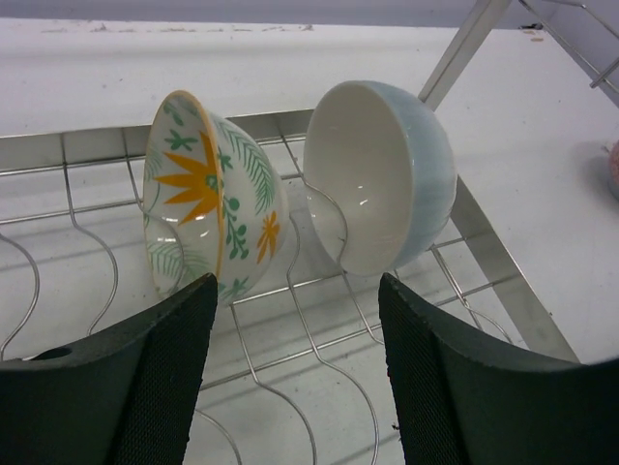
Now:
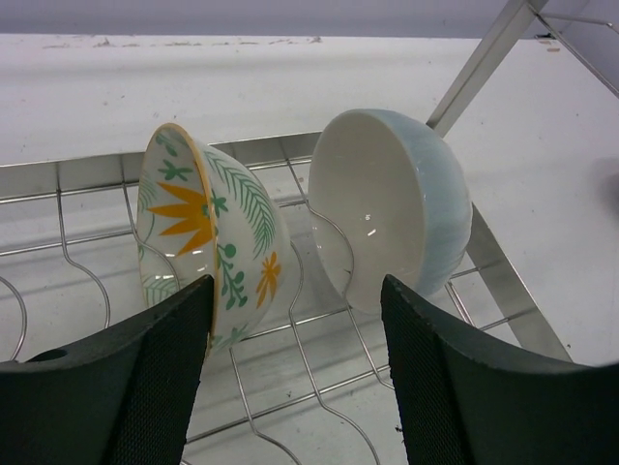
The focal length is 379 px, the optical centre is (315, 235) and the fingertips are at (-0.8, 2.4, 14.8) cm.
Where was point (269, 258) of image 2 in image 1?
[269, 216]
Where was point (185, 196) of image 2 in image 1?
[189, 166]
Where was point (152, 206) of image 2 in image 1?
[158, 176]
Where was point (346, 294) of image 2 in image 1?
[341, 260]
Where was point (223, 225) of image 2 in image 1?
[229, 180]
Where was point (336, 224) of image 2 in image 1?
[330, 196]
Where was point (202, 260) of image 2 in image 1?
[205, 225]
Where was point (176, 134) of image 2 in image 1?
[185, 101]
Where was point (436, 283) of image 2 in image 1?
[423, 244]
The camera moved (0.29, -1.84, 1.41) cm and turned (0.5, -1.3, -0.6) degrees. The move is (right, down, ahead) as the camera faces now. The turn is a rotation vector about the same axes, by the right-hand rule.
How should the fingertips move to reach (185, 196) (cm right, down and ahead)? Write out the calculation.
Same point in image 1: (189, 166)
Lens distortion: small
Without the rotation = (189, 166) rotated by (-0.5, 1.3, 0.6) degrees = (199, 169)
Shift in y = 169 - 196 = -27 px
Pixels from centre = 169 - 235 = -66 px
Depth = (focal length · move down - pixels from centre · move ahead) / shift = (379 · (-1.84) - (-66) · 1.41) / (-27) = (-697.36 - (-93.06)) / (-27) = -604.3 / (-27) = 22.4 cm
Right of the camera = (x - centre x) · depth / focal length = (185 - 315) · 22.4 / 379 = -7.7 cm
Down from the camera = (y - centre y) · depth / focal length = (196 - 235) · 22.4 / 379 = -2.3 cm
Offset = (right, down, depth) - fingertips = (-7.7, -2.3, 22.4) - (-0.8, 2.4, 14.8) = (-6.9, -4.7, 7.6) cm
Would the fingertips close on that exact spot? no
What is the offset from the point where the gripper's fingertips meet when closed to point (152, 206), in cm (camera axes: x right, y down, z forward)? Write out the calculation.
Same point in image 1: (158, 176)
Lens distortion: small
Without the rotation = (158, 176) rotated by (-0.5, 1.3, 0.6) degrees = (169, 178)
Shift in y = 178 - 206 = -28 px
Pixels from centre = 178 - 235 = -57 px
Depth = (focal length · move down - pixels from centre · move ahead) / shift = (379 · (-1.84) - (-57) · 1.41) / (-28) = (-697.36 - (-80.37)) / (-28) = -616.99 / (-28) = 22.0 cm
Right of the camera = (x - centre x) · depth / focal length = (152 - 315) · 22.0 / 379 = -9.5 cm
Down from the camera = (y - centre y) · depth / focal length = (206 - 235) · 22.0 / 379 = -1.7 cm
Offset = (right, down, depth) - fingertips = (-9.5, -1.7, 22.0) - (-0.8, 2.4, 14.8) = (-8.7, -4.1, 7.2) cm
Would the fingertips close on that exact spot? no
